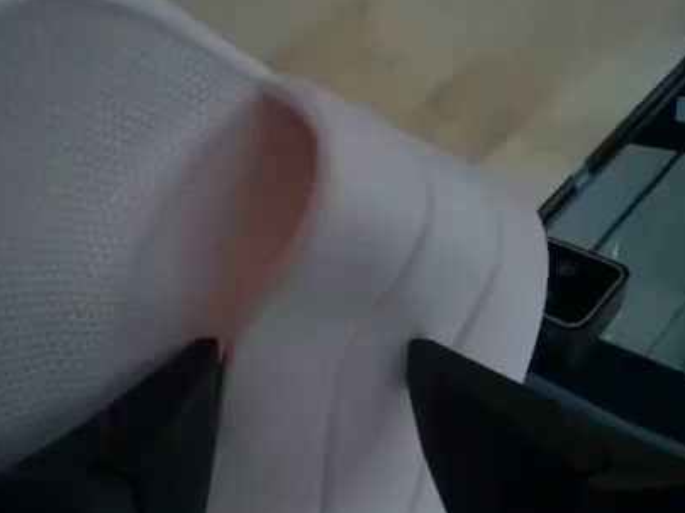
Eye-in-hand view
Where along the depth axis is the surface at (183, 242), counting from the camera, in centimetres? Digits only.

10.2

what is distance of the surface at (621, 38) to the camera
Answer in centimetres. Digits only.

32.8

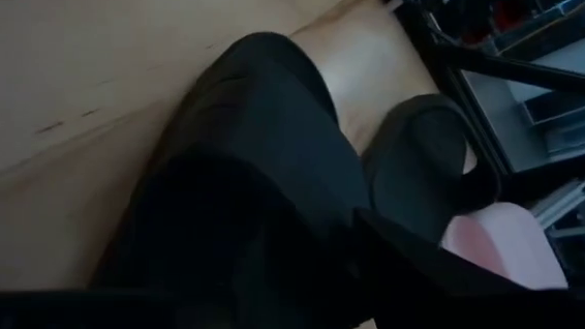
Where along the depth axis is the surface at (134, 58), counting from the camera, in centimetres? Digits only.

14.7

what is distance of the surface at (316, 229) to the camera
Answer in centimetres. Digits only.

10.0

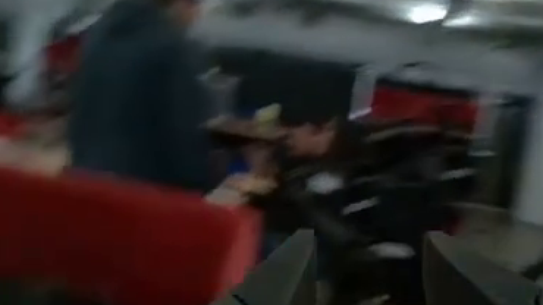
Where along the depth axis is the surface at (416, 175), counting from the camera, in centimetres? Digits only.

61.7

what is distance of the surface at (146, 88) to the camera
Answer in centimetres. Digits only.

122.8

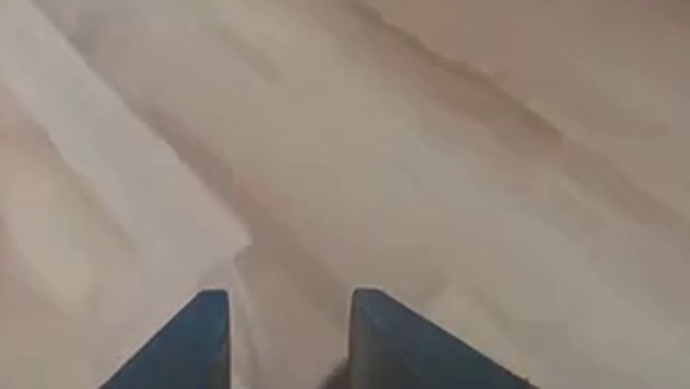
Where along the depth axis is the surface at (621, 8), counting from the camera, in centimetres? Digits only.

40.8

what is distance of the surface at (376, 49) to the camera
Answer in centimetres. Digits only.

41.2

